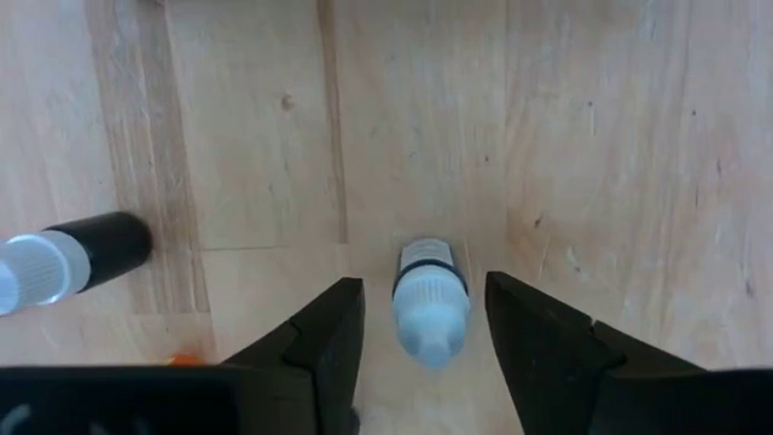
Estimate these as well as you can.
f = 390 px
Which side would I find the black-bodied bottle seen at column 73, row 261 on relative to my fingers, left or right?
Horizontally, the black-bodied bottle seen at column 73, row 261 is offset from the gripper to the left.
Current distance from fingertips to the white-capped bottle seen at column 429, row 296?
Measured at the fingertips, my distance to the white-capped bottle seen at column 429, row 296 is 0.023 metres.
